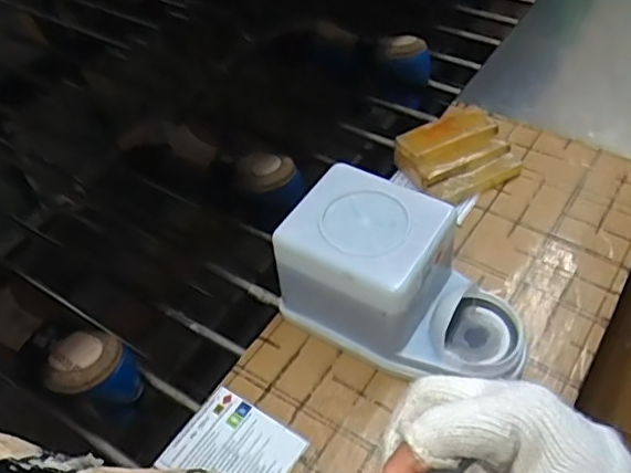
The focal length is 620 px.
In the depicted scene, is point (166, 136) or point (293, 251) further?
point (166, 136)

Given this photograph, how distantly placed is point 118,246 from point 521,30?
29.12 inches

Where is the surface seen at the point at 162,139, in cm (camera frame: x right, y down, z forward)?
(-16.6, -10.5, 67.8)

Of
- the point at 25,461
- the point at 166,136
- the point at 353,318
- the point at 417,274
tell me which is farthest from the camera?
the point at 166,136

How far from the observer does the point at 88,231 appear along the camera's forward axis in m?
1.085

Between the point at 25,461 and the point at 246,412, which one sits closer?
the point at 25,461

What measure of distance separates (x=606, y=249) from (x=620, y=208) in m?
0.059

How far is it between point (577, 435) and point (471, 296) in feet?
0.783

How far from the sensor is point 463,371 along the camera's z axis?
1.498 ft

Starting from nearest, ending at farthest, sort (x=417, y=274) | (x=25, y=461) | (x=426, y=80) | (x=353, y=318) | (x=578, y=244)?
1. (x=25, y=461)
2. (x=417, y=274)
3. (x=353, y=318)
4. (x=578, y=244)
5. (x=426, y=80)

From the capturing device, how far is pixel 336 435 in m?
0.457

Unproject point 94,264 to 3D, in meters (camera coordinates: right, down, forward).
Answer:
(-0.388, 0.049, 1.096)

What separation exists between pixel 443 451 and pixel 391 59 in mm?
606

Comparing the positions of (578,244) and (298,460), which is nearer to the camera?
(298,460)

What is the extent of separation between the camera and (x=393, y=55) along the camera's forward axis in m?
0.774

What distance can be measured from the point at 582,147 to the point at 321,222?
1.134 feet

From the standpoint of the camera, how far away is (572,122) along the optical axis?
68.8cm

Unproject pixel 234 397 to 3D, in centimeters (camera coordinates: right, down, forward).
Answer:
(-6.2, 12.4, 48.1)

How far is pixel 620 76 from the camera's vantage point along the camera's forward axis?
2.279 feet

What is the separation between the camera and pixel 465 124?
2.037 feet

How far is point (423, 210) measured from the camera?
45.4 centimetres

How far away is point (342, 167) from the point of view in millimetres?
494

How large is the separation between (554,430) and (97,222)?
953 millimetres
